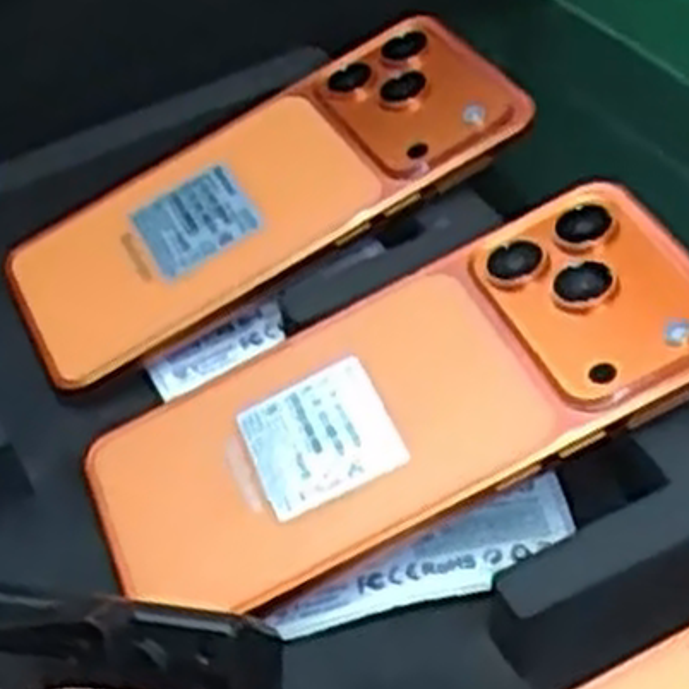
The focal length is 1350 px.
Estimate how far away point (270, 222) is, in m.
0.41
